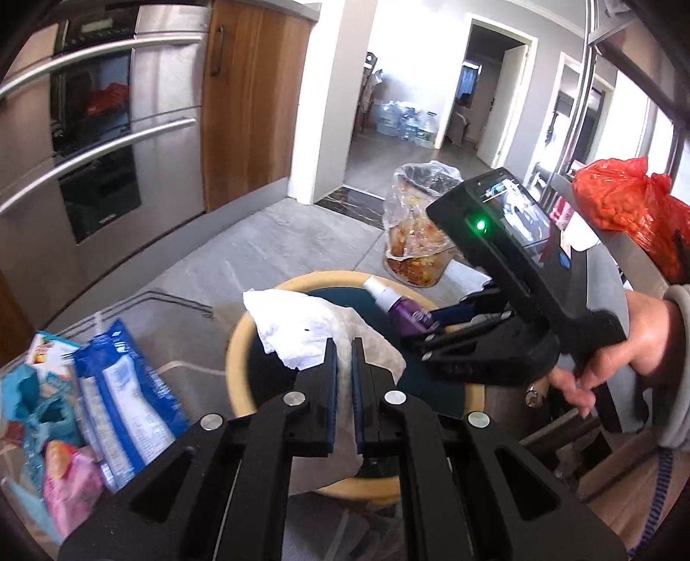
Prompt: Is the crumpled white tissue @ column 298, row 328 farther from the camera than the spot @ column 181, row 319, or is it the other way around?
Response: The spot @ column 181, row 319 is further away.

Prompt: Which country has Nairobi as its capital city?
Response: Nairobi is the capital city of Kenya.

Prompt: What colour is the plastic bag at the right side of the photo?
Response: The plastic bag at the right side is red-orange.

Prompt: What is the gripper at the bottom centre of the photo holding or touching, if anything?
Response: A crumpled white tissue or cloth

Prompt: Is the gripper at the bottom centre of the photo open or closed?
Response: The gripper is nearly closed, with only a narrow gap between its fingers.

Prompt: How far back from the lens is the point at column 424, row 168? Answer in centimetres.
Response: Depth: 72.4 centimeters.

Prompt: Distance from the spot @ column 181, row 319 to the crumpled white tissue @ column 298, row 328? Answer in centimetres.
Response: About 26.7 centimeters.

